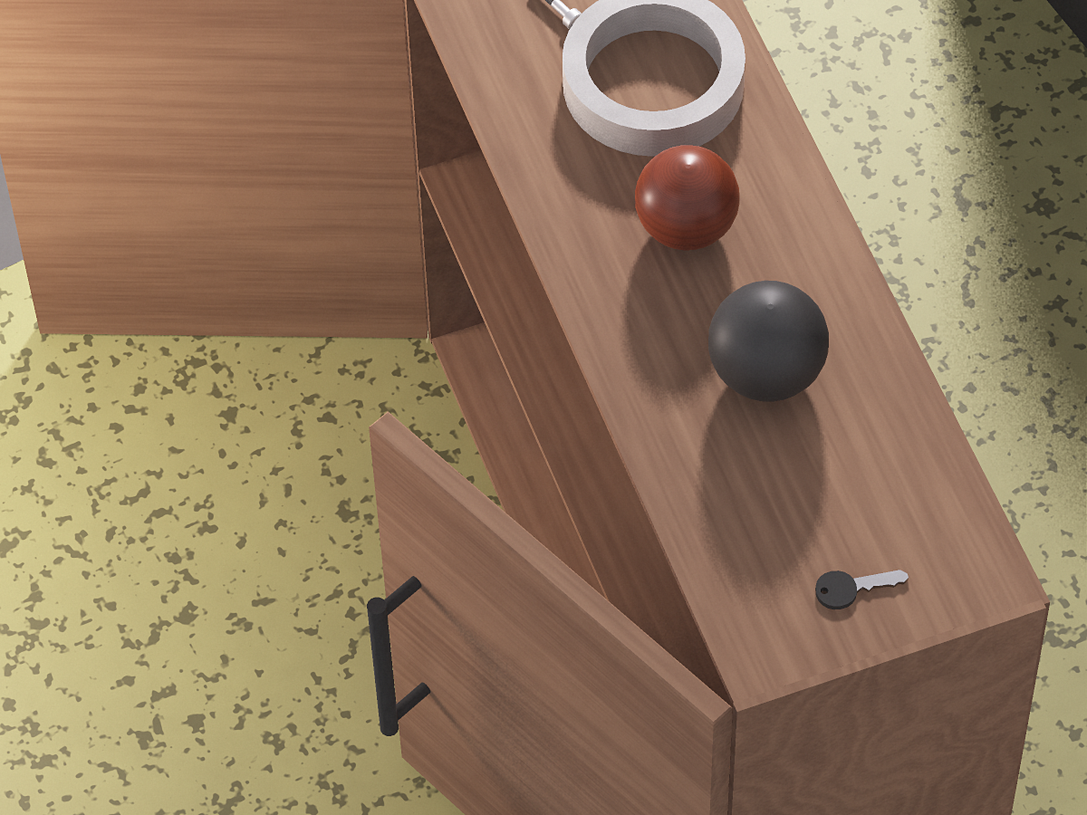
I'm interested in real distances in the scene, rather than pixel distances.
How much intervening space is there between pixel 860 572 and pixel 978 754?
162 mm

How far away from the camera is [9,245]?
11.348 feet

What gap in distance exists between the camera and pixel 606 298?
211.5 cm

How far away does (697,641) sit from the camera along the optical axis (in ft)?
7.253

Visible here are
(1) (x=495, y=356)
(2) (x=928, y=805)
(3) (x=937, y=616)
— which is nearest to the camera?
(3) (x=937, y=616)

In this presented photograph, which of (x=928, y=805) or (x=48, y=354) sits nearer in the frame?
(x=928, y=805)

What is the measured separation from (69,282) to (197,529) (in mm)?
182

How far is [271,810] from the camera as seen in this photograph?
7.778ft

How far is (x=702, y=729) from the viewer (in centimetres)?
198.7

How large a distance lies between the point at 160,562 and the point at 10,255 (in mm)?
1038

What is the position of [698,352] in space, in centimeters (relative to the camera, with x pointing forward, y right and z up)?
(209.5, 8.3, 2.9)

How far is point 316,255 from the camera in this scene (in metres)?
2.479

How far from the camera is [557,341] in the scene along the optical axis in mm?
2324

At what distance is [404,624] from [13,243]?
1320 millimetres

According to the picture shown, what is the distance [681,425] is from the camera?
2.070m

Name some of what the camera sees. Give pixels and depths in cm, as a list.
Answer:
- ball (768, 340): 202.8 cm

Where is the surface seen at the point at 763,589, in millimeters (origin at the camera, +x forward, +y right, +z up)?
(2014, 113, -94)

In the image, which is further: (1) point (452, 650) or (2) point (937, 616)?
(1) point (452, 650)
